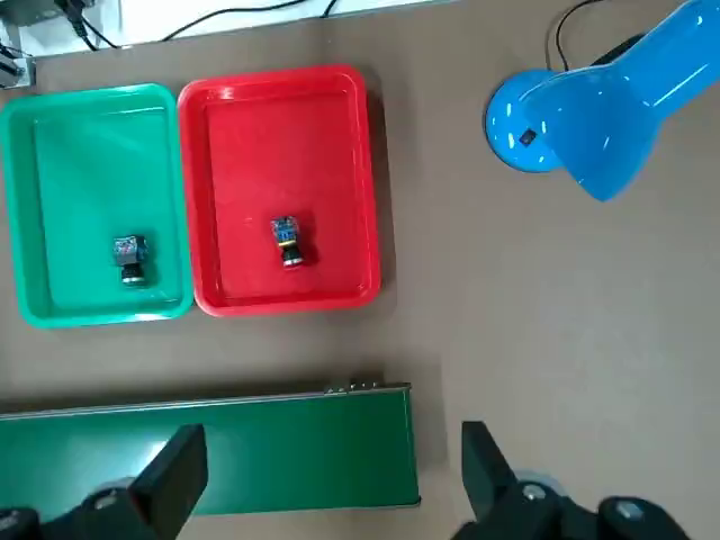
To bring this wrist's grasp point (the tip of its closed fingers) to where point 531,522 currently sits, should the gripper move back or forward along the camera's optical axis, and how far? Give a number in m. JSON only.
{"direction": "back", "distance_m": 0.070}

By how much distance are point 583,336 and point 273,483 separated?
470 millimetres

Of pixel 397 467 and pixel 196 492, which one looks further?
pixel 397 467

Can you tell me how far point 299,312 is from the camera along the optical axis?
24.96 inches

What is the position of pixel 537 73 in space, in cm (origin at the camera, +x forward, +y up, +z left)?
(59.2, 27.2, -24.0)

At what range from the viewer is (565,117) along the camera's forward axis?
311 mm

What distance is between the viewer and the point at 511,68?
0.606 m

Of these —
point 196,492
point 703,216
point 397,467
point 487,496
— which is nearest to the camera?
point 487,496

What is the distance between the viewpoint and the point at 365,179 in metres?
0.591

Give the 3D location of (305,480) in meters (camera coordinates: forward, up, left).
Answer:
(0.569, -0.274, 0.074)

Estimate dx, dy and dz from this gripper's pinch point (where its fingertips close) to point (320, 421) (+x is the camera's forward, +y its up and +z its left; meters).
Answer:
(0.410, -0.140, 0.045)

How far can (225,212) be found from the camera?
2.076 ft

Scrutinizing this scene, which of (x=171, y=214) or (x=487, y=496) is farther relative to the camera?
(x=171, y=214)

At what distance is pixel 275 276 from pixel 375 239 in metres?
0.157

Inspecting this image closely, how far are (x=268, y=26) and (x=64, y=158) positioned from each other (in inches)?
14.16

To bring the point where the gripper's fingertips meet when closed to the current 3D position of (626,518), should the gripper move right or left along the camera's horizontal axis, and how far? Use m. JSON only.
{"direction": "right", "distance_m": 0.061}

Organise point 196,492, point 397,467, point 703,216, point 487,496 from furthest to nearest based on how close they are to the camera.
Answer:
point 703,216 → point 397,467 → point 196,492 → point 487,496

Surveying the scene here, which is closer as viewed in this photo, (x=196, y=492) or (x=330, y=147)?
(x=196, y=492)

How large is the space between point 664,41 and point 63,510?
0.828m

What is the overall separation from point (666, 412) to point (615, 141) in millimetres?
490

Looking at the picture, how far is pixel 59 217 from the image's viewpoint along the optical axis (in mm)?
649

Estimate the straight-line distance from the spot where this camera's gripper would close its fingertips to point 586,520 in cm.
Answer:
8.4

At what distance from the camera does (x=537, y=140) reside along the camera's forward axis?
589mm

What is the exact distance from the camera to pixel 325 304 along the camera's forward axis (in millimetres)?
600

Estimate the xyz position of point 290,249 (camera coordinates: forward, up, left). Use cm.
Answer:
(59.8, 3.1, 9.7)

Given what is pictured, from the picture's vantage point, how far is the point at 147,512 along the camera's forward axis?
0.341 feet

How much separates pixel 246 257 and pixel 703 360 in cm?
66.2
